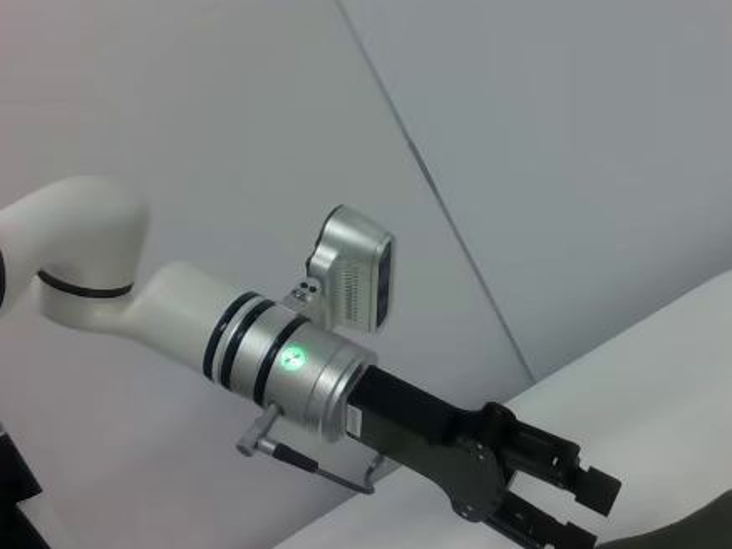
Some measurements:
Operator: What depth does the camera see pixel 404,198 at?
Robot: Close to 89.5 centimetres.
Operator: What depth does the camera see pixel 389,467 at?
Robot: Close to 87.3 centimetres.
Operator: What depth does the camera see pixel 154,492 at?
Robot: Close to 83.3 centimetres.
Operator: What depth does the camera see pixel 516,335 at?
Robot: Close to 92.2 centimetres.
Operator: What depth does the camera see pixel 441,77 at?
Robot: Close to 88.8 centimetres.
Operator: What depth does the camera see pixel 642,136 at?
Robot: Close to 91.6 centimetres.
